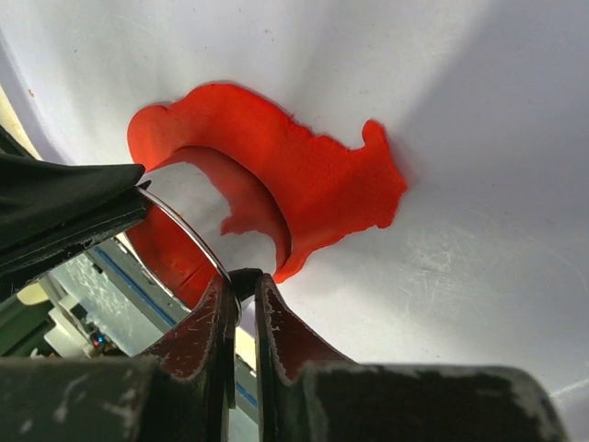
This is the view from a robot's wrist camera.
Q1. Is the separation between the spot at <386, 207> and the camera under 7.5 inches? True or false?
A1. True.

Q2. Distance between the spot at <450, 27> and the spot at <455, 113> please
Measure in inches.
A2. 0.7 inches.

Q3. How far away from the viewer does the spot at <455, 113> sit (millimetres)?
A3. 87 millimetres.

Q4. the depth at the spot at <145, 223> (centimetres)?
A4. 16.9 centimetres.

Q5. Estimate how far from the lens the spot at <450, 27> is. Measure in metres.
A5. 0.077 metres.

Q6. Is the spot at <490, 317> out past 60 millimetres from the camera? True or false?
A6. True.

